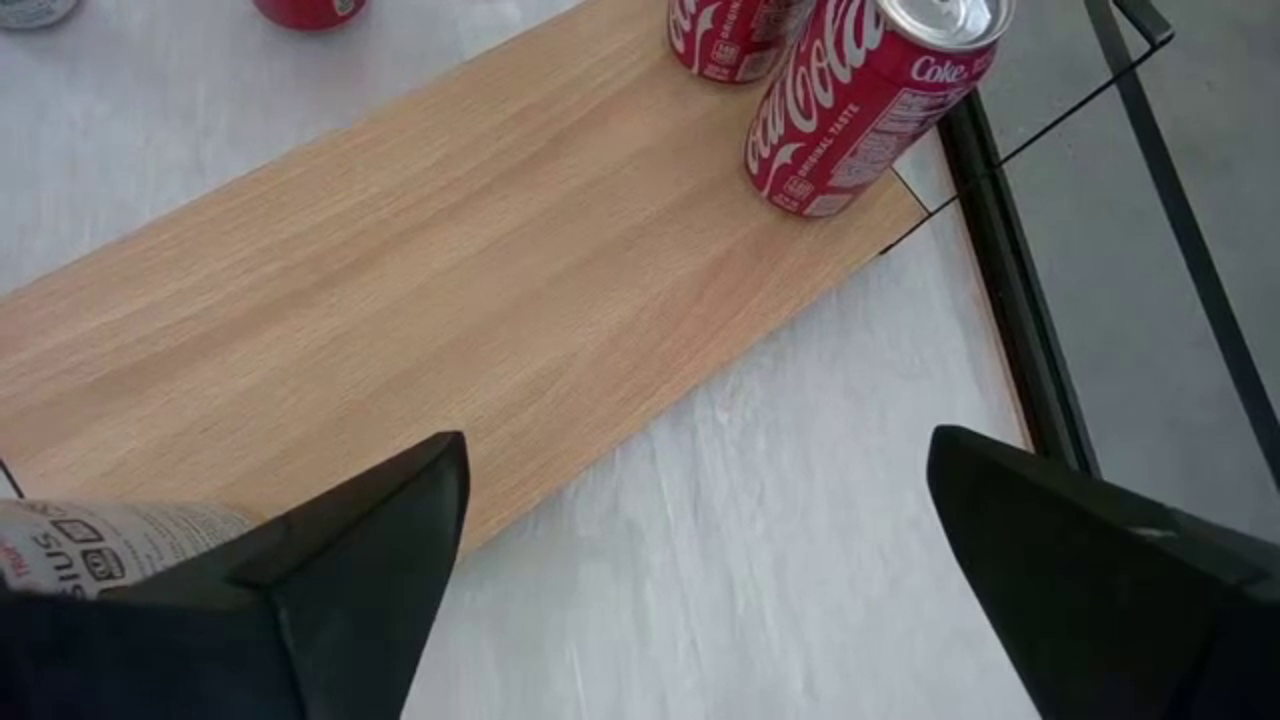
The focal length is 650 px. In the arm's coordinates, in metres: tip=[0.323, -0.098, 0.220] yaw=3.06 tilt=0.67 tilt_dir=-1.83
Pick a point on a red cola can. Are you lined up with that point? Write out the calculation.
Red cola can: pixel (727, 33)
Spot straight below the gripper: (592, 529)
Error right in the picture: about 0.048 m
Error up in the picture: about 0.213 m
Picture right, in the arm's axes = (cos(yaw), sin(yaw)) = (cos(3.06), sin(3.06)) = (-0.997, 0.082)
Picture up, in the arm's axes = (-sin(yaw), cos(yaw)) = (-0.082, -0.997)
Move = error right * picture right + error up * picture up = 0.048 * (-0.997, 0.082) + 0.213 * (-0.082, -0.997) = (-0.065, -0.208) m
Target = tip + move = (0.323, -0.098) + (-0.065, -0.208) = (0.258, -0.306) m
Distance to move = sqrt((-0.065)^2 + (-0.208)^2) = 0.218 m
Lined up (within 0.02 m)? 0.218 >= 0.02, so no
